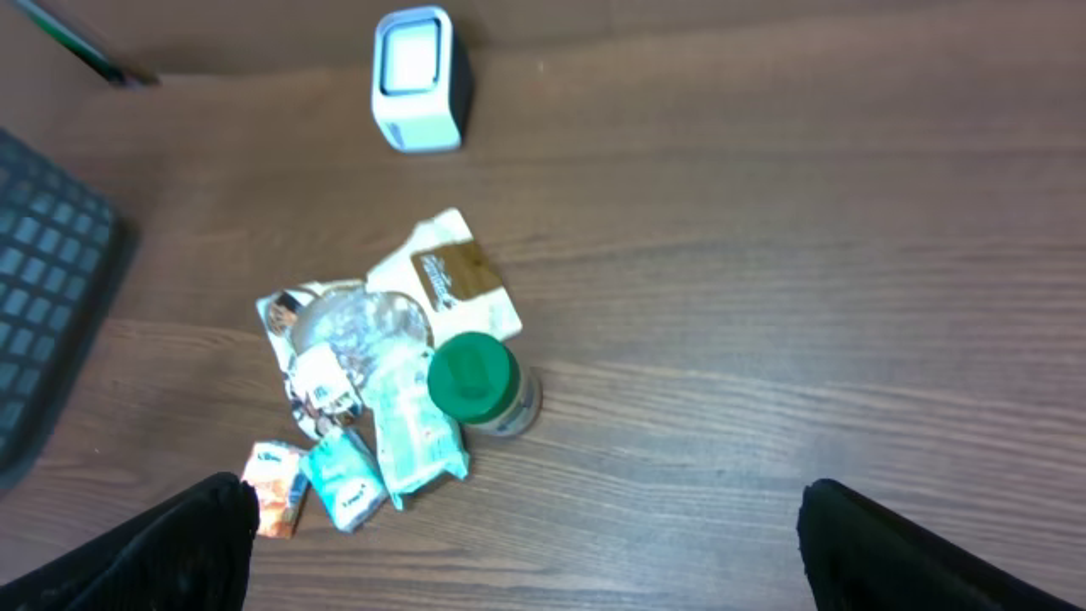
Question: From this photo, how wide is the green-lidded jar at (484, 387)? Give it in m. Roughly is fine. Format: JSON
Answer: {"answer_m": 0.06}

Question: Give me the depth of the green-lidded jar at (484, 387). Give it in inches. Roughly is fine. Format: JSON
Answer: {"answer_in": 16}

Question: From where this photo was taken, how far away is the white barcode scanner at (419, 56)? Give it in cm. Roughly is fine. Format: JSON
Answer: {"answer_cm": 57}

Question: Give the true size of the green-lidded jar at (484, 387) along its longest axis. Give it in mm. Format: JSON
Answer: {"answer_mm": 96}

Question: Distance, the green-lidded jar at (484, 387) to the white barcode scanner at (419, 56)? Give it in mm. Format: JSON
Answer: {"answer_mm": 370}

